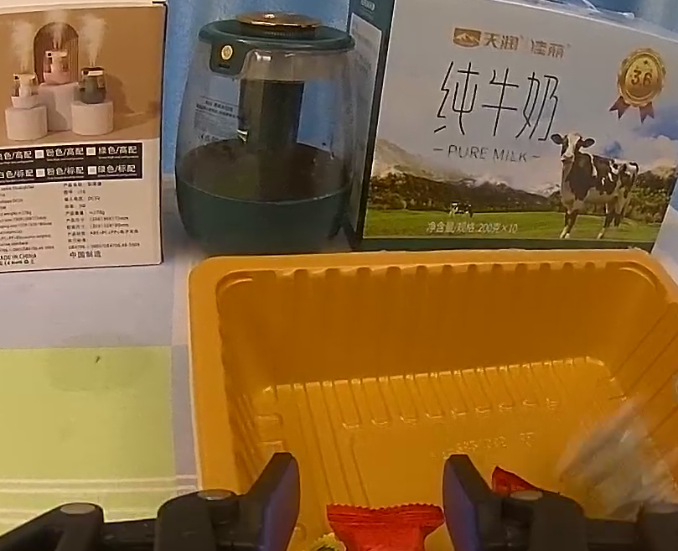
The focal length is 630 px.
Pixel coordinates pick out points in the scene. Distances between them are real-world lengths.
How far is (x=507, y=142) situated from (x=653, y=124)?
0.132m

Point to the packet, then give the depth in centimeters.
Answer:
(609, 456), 28.6 centimeters

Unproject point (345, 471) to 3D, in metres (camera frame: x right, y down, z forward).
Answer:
(0.003, 0.094, 0.290)

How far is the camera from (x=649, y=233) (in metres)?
0.504

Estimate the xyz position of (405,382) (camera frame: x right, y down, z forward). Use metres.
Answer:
(0.037, 0.059, 0.343)

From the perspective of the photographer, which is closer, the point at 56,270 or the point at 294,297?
the point at 294,297

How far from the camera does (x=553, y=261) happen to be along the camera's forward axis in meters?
0.334

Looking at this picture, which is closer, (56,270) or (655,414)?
(655,414)

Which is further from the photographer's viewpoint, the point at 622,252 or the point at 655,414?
the point at 622,252

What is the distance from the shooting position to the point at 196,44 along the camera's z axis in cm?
37.7

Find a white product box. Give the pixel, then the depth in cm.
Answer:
(69, 146), 36.9 cm

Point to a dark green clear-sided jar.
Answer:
[266,154]

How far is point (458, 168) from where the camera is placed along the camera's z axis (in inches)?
17.16

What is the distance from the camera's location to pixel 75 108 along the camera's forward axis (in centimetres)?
35.9

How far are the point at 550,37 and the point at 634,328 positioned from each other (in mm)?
206

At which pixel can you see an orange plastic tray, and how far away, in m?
[203, 322], 0.268 m

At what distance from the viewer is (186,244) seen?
1.482ft

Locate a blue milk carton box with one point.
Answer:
(525, 137)

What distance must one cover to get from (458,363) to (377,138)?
161 millimetres

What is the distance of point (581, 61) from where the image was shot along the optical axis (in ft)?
1.335

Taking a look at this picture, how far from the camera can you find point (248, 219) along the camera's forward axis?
0.407 meters

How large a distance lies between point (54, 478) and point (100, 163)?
0.205 m
